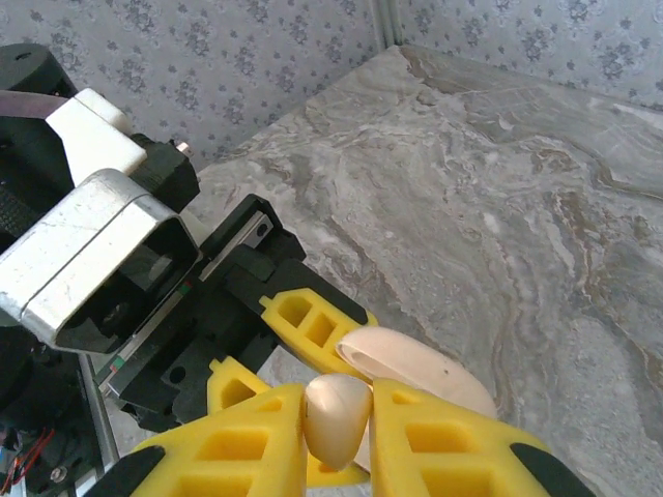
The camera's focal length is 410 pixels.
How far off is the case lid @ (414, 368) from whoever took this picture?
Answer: Somewhere near 11.5 centimetres.
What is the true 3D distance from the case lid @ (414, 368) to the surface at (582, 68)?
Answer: Roughly 61.6 centimetres.
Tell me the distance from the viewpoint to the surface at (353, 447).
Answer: Depth: 8.2 centimetres.
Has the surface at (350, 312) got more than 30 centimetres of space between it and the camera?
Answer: No.
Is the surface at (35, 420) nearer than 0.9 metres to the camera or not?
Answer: Yes.
